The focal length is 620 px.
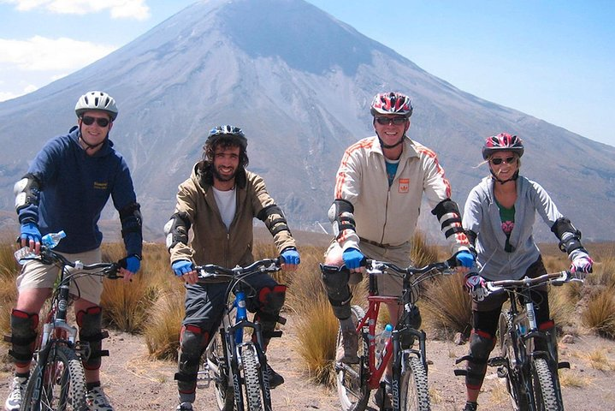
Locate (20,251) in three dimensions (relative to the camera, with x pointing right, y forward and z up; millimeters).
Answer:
(-1808, 3924, -288)

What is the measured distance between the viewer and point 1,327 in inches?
265

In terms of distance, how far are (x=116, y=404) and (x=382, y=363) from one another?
7.98ft

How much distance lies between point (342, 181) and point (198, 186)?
3.43 feet

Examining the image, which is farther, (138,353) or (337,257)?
(138,353)

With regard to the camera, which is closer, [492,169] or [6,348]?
[492,169]

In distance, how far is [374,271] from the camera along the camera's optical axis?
396 centimetres

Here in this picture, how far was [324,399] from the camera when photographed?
5.57 m

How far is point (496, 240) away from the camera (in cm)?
462

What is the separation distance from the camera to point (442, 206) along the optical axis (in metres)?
4.38

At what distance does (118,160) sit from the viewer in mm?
4785

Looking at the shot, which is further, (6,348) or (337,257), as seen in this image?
(6,348)

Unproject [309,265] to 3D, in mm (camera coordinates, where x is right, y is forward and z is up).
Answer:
(26, 9633, -918)

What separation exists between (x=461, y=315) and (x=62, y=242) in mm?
4988

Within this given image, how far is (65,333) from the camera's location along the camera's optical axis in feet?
13.8

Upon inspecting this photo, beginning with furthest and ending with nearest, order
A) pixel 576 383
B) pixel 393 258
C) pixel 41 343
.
pixel 576 383 > pixel 393 258 > pixel 41 343

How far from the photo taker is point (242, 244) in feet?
15.0

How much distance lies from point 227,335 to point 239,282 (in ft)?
1.17

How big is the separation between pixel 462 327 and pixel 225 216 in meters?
4.29

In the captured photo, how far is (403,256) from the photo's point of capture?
16.1 feet

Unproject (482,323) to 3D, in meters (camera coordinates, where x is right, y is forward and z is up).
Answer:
(1.29, 4.59, -0.87)

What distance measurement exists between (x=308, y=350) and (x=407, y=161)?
2.40 m

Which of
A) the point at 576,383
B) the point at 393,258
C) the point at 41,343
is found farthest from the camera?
the point at 576,383
